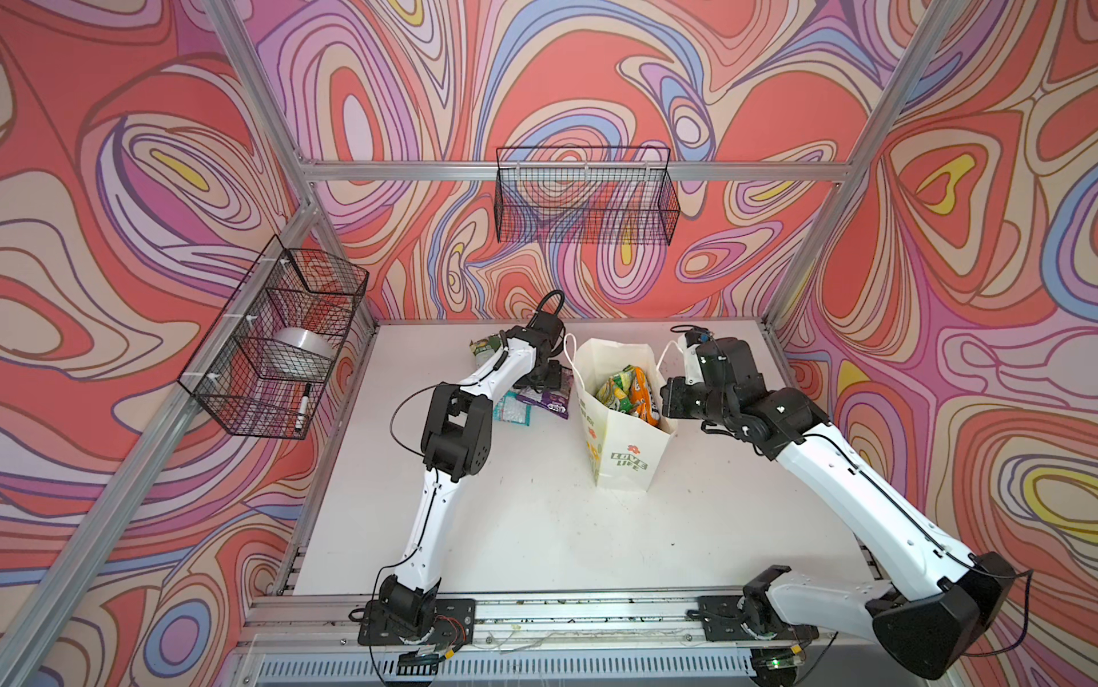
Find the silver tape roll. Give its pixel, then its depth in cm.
(305, 343), 74.8 cm
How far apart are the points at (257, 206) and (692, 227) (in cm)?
94.8
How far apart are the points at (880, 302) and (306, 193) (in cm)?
125.0
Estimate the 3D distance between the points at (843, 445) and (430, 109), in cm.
92.0
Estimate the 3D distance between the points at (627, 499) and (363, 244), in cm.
89.5
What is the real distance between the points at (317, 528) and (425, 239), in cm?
70.8
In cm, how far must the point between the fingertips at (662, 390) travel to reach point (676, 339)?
10.8
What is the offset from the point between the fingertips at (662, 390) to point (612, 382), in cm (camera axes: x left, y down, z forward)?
7.7, -1.0, 10.1
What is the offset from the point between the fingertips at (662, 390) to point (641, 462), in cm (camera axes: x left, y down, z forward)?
3.1, 14.1, 3.8
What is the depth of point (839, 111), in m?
0.855
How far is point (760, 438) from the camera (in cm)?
50.4
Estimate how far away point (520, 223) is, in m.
1.052
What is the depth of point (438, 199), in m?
0.993
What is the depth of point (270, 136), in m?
0.838
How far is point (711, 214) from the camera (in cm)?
103.7
